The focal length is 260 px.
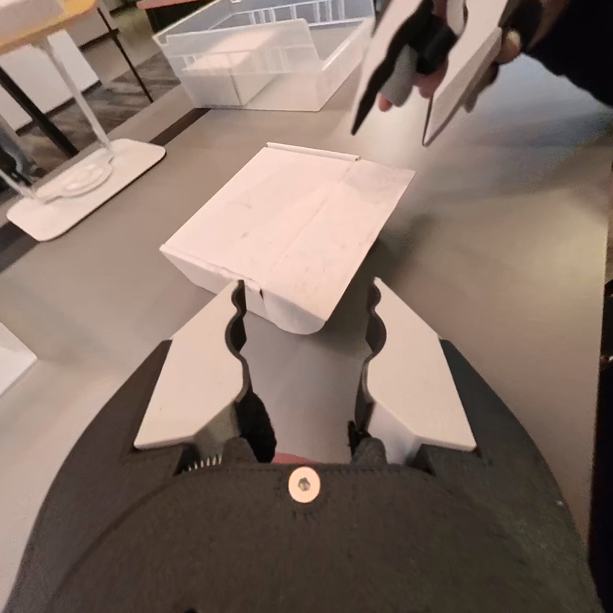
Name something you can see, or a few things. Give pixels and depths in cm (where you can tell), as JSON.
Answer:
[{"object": "clear plastic bin", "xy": [252, 63]}, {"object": "white mailer box", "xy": [285, 229], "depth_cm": 19.5}]

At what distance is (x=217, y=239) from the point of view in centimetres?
20.2

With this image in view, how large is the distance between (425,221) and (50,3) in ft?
1.530

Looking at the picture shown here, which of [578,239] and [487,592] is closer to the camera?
[487,592]

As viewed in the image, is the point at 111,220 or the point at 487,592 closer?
the point at 487,592

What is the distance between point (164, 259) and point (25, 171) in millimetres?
3217

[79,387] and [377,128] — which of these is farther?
[377,128]

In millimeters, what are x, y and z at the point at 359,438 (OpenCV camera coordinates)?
(33, 83, 162)

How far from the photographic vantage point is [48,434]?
19.9cm

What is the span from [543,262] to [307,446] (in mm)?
226

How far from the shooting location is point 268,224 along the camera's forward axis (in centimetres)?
20.0

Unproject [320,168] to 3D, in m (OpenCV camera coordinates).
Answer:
(0.013, -0.122, 0.227)

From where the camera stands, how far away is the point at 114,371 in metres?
0.219

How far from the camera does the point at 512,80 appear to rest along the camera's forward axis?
0.346m

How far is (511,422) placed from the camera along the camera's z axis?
64 millimetres

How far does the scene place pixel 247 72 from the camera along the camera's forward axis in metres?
0.393

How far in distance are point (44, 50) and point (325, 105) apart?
360 millimetres

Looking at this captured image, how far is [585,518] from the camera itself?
0.127 metres
